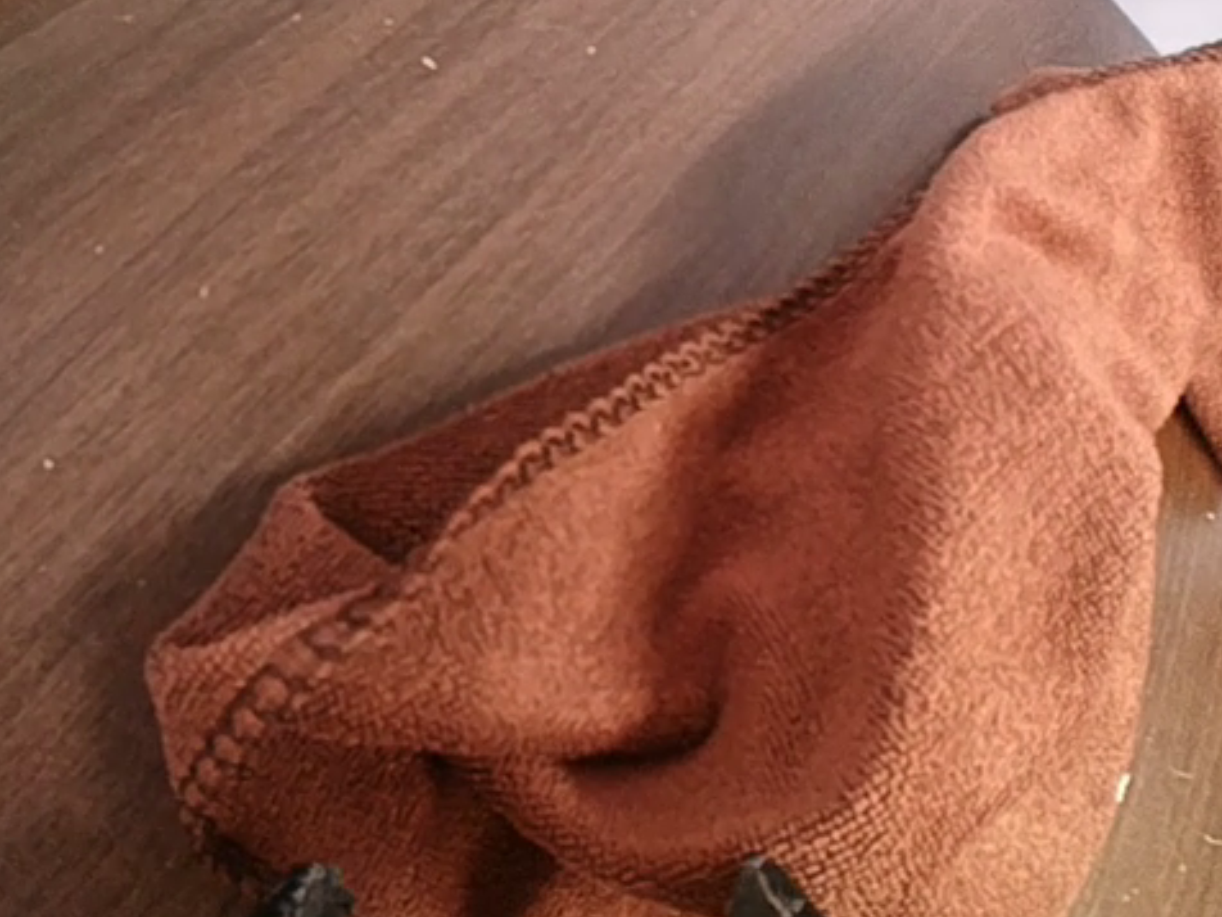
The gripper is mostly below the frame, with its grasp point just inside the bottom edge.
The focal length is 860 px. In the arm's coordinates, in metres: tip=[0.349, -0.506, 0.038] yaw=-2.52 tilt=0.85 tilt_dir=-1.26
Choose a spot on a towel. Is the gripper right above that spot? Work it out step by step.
Towel: at (786, 579)
Spot straight below the gripper: (488, 891)
Error right in the picture ≈ 0.034 m
Error up in the picture ≈ 0.043 m
Picture right, in the arm's axes = (cos(yaw), sin(yaw)) = (cos(-2.52), sin(-2.52)) = (-0.813, -0.582)
Picture up, in the arm's axes = (-sin(yaw), cos(yaw)) = (0.582, -0.813)
Move = error right × picture right + error up × picture up = 0.034 × (-0.813, -0.582) + 0.043 × (0.582, -0.813) = (-0.003, -0.055) m
Target = tip + move = (0.349, -0.506) + (-0.003, -0.055) = (0.346, -0.561) m
Length of the move = √((-0.003)² + (-0.055)²) = 0.055 m
Lined up (within 0.02 m)? 0.055 ≥ 0.02, so no
